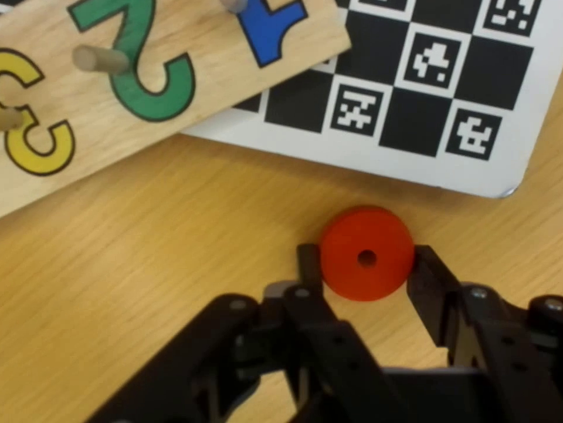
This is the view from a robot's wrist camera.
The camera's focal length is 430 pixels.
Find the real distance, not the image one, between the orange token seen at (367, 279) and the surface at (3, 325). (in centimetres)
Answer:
15.5 centimeters.
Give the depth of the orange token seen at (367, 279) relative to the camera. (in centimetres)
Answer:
16.2 centimeters.
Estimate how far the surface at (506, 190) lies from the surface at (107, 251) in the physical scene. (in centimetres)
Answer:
15.2 centimeters.
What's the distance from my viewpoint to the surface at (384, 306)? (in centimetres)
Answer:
18.2 centimeters.
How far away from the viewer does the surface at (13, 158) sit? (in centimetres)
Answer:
14.5 centimeters.
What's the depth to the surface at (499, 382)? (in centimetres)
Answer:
8.2 centimeters.
